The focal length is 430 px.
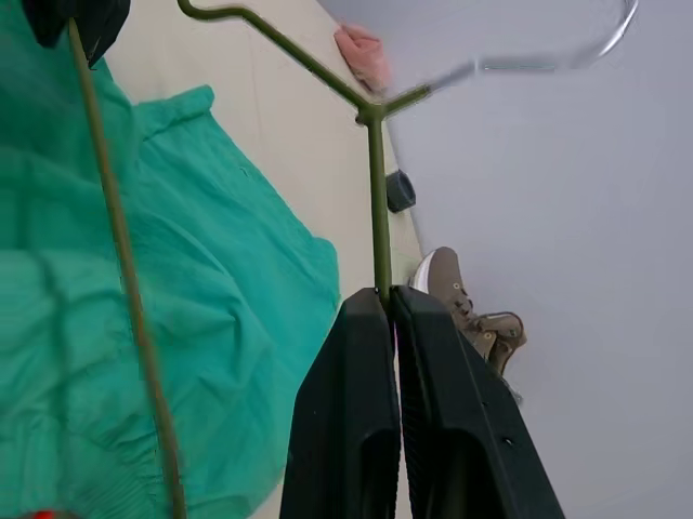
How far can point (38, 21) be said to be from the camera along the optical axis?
180 mm

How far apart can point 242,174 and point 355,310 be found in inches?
12.64

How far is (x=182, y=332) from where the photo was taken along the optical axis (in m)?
0.234

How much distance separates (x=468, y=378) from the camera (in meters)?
0.067

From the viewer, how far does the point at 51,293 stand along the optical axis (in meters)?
0.180

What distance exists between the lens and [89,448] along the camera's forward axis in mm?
174

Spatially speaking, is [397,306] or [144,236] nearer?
[397,306]

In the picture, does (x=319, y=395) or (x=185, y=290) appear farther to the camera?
(x=185, y=290)

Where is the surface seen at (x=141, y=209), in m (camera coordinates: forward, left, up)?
(0.258, 0.121, 0.030)

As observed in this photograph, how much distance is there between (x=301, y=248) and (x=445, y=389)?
34.4 cm

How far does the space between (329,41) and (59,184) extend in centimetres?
66.9

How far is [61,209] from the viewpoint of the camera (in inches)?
8.15

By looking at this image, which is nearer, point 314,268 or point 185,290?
point 185,290

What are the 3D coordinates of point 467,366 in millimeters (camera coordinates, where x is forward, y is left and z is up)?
(69, -21, -17)

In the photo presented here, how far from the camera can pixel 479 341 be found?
523 millimetres

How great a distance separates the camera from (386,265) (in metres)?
0.101

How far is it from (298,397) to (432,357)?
23 mm

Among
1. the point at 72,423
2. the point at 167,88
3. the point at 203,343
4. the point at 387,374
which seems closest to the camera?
the point at 387,374

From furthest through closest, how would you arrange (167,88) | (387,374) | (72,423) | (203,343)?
(167,88), (203,343), (72,423), (387,374)

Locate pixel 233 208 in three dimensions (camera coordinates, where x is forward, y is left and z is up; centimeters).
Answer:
(34.8, 8.8, 4.2)

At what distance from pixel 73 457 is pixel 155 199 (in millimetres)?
165

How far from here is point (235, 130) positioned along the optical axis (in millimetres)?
414
